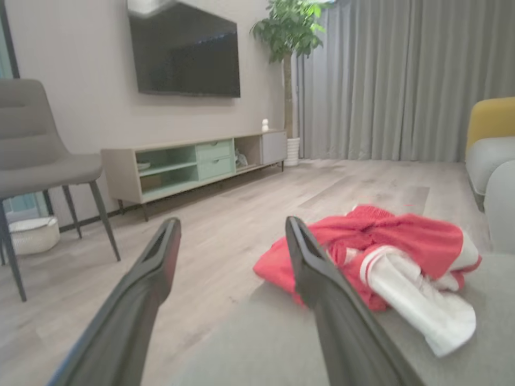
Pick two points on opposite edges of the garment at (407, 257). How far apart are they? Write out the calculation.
Physical span: about 18.3 cm
Edges: (366, 205), (470, 337)
Span in the image = sqrt((470 - 366)^2 + (337 - 205)^2) = 168 px
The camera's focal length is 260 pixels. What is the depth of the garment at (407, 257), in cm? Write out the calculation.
Depth = focal length * physical span / span in the image = 260 * 18.3 / 168 = 28.3 cm
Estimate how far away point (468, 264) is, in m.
0.288
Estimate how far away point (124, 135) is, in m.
1.956
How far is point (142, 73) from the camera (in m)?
1.888
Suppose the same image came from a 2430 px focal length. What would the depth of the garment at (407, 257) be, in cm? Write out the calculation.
Depth = focal length * physical span / span in the image = 2430 * 18.3 / 168 = 264.7 cm
